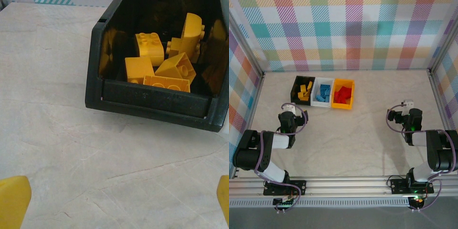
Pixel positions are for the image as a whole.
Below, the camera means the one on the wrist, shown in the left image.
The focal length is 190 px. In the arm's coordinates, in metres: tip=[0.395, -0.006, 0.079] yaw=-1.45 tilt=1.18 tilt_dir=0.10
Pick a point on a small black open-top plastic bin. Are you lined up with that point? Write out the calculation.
Small black open-top plastic bin: at (153, 98)
Going straight down, the gripper lands at: (120, 216)
Offset right in the image ≈ 0.028 m
Offset up in the image ≈ 0.082 m
Image right, in the arm's axes = (cos(yaw), sin(yaw)) = (cos(-1.45), sin(-1.45)) = (0.121, -0.993)
Image up, in the arm's axes = (-sin(yaw), cos(yaw)) = (0.993, 0.121)
Move = offset right × image right + offset up × image up = 0.028 × (0.121, -0.993) + 0.082 × (0.993, 0.121) = (0.085, -0.018) m
Goal = tip + move = (0.395, -0.006) + (0.085, -0.018) = (0.480, -0.024) m
Length of the move = √(0.085² + (-0.018)²) = 0.087 m
Lined up (within 0.02 m)? 0.087 ≥ 0.02, so no
